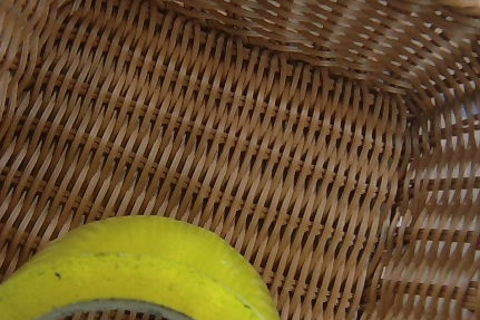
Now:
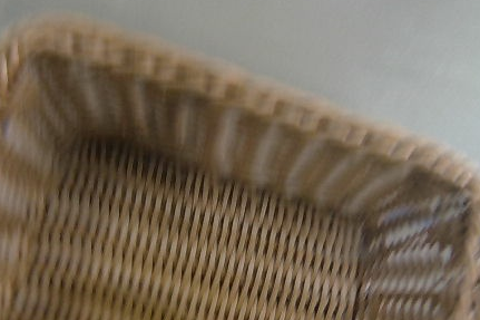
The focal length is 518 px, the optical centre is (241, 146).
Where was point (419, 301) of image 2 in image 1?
[478, 188]
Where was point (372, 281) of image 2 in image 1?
[419, 170]
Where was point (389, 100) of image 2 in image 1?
out of view
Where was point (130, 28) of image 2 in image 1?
out of view
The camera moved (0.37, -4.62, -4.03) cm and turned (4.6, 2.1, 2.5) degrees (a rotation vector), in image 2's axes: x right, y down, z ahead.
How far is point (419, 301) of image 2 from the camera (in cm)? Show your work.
In image 1: (478, 188)
Lens distortion: small
Corrected for the turn = (478, 188) rotated by (-4.6, -2.1, -2.5) degrees = (460, 219)
Shift in y = 219 − 301 = -82 px
Pixels from centre = 219 − 146 = 73 px
Depth = (focal length × move down − pixels from centre × move ahead) ÷ shift = (518 × (-4.62) − 73 × (-4.03)) ÷ (-82) = (-2393.16 − (-294.19)) ÷ (-82) = -2098.97 ÷ (-82) = 25.6 cm
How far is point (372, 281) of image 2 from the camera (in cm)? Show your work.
In image 1: (419, 170)
Lens distortion: small
Corrected for the turn = (419, 170) rotated by (-4.6, -2.1, -2.5) degrees = (401, 204)
Shift in y = 204 − 281 = -77 px
Pixels from centre = 204 − 146 = 58 px
Depth = (focal length × move down − pixels from centre × move ahead) ÷ shift = (518 × (-4.62) − 58 × (-4.03)) ÷ (-77) = (-2393.16 − (-233.74)) ÷ (-77) = -2159.42 ÷ (-77) = 28.0 cm
